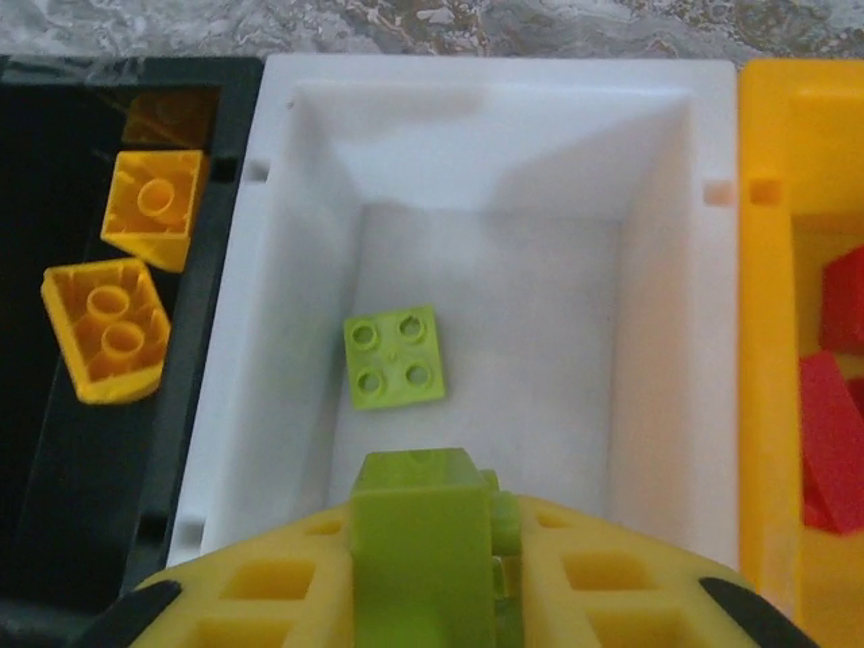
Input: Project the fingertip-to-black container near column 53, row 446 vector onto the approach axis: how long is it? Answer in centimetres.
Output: 9.8
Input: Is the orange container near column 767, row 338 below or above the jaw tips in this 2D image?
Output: above
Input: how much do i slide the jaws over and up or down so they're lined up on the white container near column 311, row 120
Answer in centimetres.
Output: left: 3.5, then up: 6.1
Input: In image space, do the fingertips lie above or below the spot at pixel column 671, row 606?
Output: above
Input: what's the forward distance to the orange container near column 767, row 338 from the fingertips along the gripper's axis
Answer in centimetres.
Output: 2.9
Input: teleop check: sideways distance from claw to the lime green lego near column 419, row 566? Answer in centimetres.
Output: left: 0.3
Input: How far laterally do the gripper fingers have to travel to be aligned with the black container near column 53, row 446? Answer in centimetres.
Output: left: 15.2
